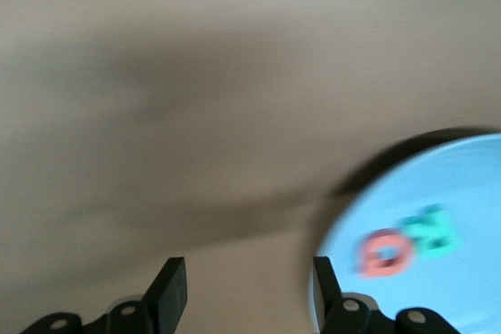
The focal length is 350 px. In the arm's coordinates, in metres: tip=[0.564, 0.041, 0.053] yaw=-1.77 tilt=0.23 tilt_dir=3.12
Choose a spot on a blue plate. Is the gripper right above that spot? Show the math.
Blue plate: at (452, 234)
Spot straight below the gripper: (249, 208)
Offset right in the picture ≈ 0.128 m
Offset up in the picture ≈ -0.018 m
Picture right, in the arm's axes = (cos(yaw), sin(yaw)) = (cos(-1.77), sin(-1.77)) = (-0.198, -0.980)
Picture up, in the arm's axes = (-sin(yaw), cos(yaw)) = (0.980, -0.198)
Move = offset right × picture right + offset up × picture up = 0.128 × (-0.198, -0.980) + (-0.018) × (0.980, -0.198) = (-0.043, -0.122) m
New position = tip + move = (0.564, 0.041) + (-0.043, -0.122) = (0.521, -0.081) m
Distance to move = √((-0.043)² + (-0.122)²) = 0.129 m
Lined up (within 0.02 m)? 0.129 ≥ 0.02, so no
